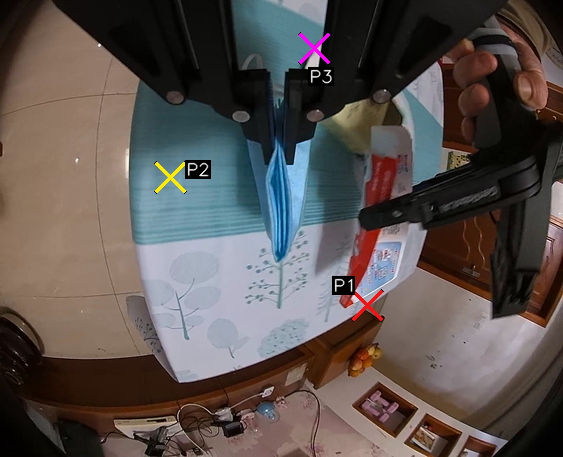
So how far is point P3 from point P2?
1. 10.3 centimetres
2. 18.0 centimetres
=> 2
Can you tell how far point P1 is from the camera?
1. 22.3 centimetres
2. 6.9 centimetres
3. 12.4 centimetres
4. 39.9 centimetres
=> 4
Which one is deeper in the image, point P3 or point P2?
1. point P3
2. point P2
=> 1
